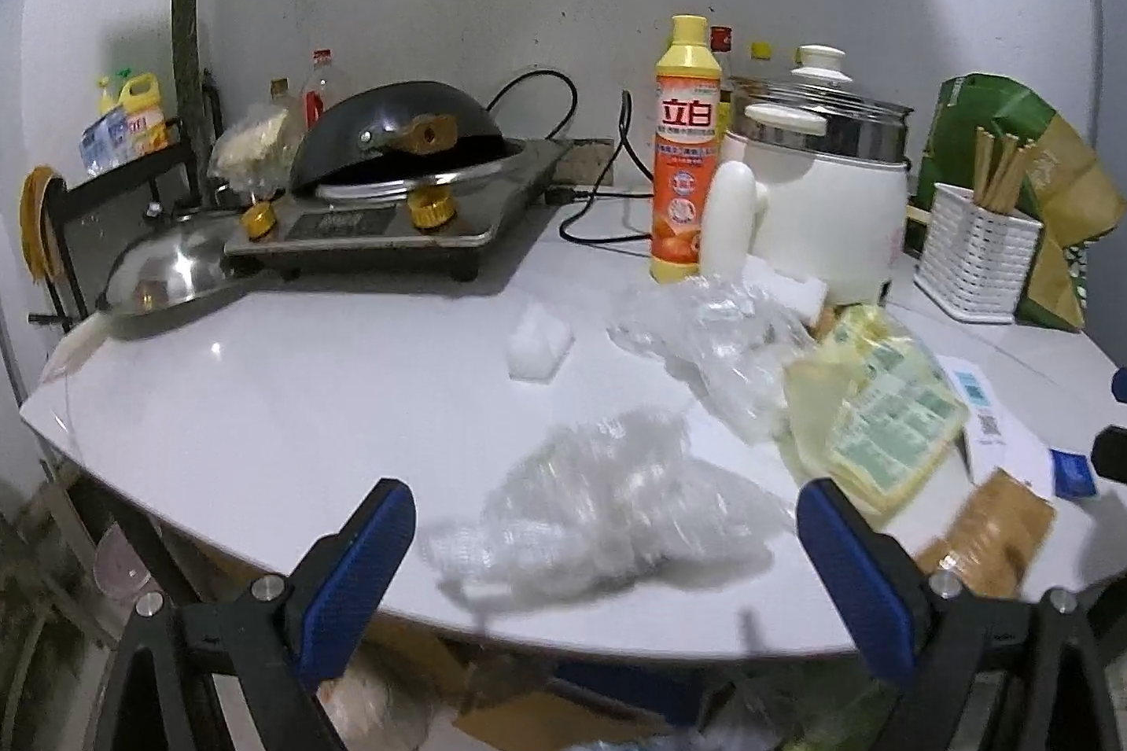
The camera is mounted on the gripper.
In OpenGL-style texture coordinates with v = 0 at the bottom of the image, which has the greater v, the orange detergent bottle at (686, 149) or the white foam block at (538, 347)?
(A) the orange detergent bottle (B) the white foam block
(A) the orange detergent bottle

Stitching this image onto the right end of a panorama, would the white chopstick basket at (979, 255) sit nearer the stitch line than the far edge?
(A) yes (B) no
(B) no

